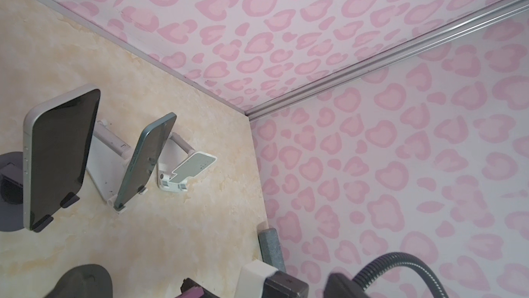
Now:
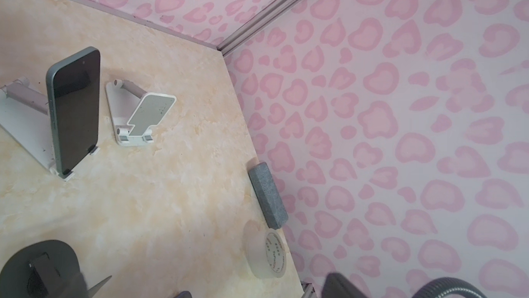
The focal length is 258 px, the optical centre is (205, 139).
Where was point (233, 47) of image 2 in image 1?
[259, 116]
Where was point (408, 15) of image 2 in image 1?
[420, 126]
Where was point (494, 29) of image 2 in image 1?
[496, 156]
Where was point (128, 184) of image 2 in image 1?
[160, 226]
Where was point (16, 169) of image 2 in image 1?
[83, 195]
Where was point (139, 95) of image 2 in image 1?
[184, 148]
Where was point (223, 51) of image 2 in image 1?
[250, 117]
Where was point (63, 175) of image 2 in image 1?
[118, 208]
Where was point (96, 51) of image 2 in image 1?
[175, 116]
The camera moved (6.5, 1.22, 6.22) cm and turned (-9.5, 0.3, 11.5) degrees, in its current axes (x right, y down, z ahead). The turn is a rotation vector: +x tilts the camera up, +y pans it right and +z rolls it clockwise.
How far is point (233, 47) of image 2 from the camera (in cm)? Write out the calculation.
Match in image 1: (259, 116)
Lens distortion: small, but non-square pixels can throw off triangulation
Depth ≈ 83.8 cm
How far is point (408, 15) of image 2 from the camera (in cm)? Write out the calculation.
Match in image 1: (420, 126)
Lens distortion: small, but non-square pixels can throw off triangulation
Depth ≈ 57.4 cm
